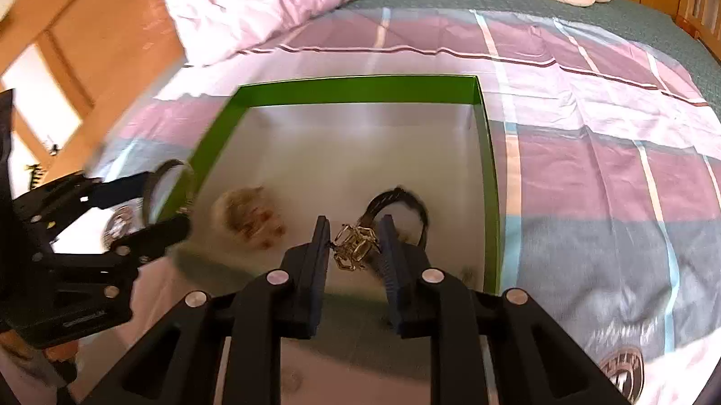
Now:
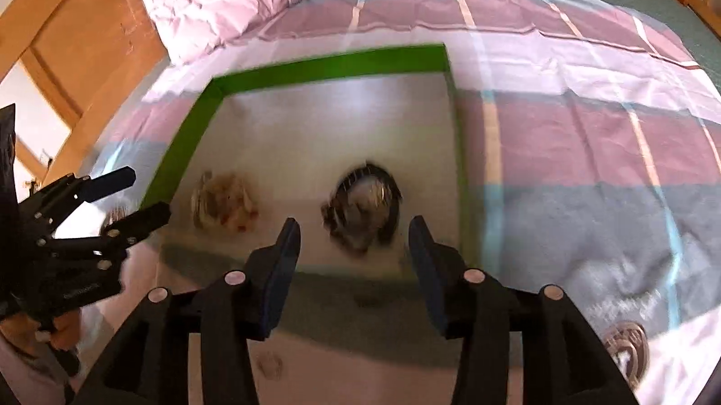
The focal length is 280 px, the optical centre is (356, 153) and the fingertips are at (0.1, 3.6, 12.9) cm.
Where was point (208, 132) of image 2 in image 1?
[232, 141]
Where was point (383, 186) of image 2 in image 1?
[411, 212]
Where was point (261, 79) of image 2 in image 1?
[289, 92]
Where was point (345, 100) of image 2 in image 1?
[372, 122]
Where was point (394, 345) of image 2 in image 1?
[413, 363]
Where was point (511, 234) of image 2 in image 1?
[527, 263]
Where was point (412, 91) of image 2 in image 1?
[438, 118]
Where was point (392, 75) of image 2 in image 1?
[420, 101]
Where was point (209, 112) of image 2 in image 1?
[233, 120]
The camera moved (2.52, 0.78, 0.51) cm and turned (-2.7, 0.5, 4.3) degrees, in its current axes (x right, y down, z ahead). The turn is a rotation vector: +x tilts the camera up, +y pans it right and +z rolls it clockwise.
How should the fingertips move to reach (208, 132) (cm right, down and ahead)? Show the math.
Same point in image 1: (232, 141)
Lens distortion: too large to triangulate
Depth: about 29.6 cm
Right of the camera: about -17.4 cm
Down from the camera: about -2.5 cm
From the fingertips = (right, down, depth) - fingertips = (-17.4, -2.5, 29.6) - (0.1, 3.6, 12.9) = (-17.5, -6.1, 16.7) cm
Would the fingertips close on that exact spot? no
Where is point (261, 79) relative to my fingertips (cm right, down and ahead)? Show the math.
Same point in image 1: (289, 92)
Lens distortion: too large to triangulate
Depth: about 29.5 cm
Right of the camera: about -10.6 cm
Down from the camera: about -8.4 cm
From the fingertips = (right, down, depth) - fingertips = (-10.6, -8.4, 29.5) - (0.1, 3.6, 12.9) = (-10.7, -12.0, 16.6) cm
Would the fingertips close on that exact spot? no
